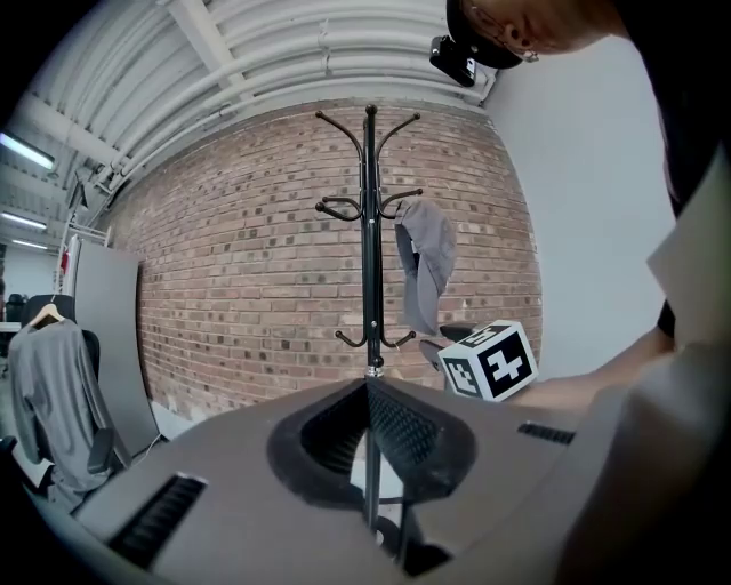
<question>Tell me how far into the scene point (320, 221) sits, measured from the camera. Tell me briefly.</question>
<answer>Approximately 29.8 in.</answer>
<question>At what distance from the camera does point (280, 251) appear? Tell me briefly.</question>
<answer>Depth: 29.5 in.</answer>
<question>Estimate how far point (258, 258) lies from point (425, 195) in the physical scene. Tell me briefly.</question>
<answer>About 34.3 in, straight-line.</answer>
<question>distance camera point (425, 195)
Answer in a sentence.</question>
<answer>Its depth is about 30.1 in.</answer>
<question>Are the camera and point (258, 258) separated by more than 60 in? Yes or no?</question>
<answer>No.</answer>
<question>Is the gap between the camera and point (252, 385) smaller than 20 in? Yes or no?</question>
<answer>No.</answer>
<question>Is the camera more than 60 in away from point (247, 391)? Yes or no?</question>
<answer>No.</answer>
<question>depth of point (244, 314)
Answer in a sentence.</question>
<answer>It's roughly 28.8 in from the lens.</answer>
